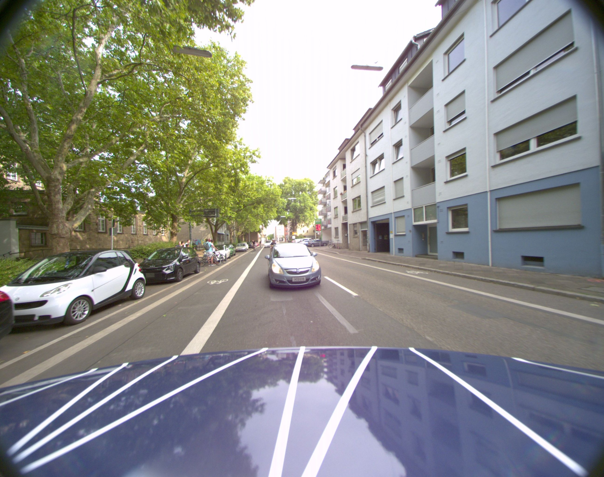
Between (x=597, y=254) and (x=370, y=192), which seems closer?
(x=597, y=254)

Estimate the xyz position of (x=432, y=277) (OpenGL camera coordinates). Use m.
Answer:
(5.54, -1.55, -9.12)

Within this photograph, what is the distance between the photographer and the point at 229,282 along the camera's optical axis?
29.5 feet

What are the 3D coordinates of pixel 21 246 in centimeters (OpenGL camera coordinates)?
(-2670, -55, -2008)

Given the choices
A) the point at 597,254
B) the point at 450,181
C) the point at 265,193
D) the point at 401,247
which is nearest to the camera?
the point at 597,254

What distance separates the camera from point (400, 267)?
39.4 feet

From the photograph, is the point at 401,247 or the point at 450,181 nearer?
the point at 450,181

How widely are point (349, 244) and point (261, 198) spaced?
1769 cm

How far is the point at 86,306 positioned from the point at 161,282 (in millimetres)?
3742

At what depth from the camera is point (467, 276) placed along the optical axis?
8493 mm

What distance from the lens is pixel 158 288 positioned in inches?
331

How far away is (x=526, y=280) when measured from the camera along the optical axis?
724 centimetres

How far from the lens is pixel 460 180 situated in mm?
10598

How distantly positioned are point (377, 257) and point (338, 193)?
48.6 ft

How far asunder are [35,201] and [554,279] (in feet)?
115

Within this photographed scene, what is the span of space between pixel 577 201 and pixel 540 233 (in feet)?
4.30

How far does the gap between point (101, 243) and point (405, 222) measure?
38638mm

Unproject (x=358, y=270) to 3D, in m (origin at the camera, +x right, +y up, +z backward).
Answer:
(2.96, -1.56, -11.33)

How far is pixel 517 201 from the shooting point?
27.4 ft

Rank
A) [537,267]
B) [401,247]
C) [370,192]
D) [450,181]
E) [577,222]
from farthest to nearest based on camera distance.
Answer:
[370,192] → [401,247] → [450,181] → [537,267] → [577,222]

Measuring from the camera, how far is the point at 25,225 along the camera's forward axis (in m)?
23.0

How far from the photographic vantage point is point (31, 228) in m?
21.0

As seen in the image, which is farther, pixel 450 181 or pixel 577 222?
pixel 450 181
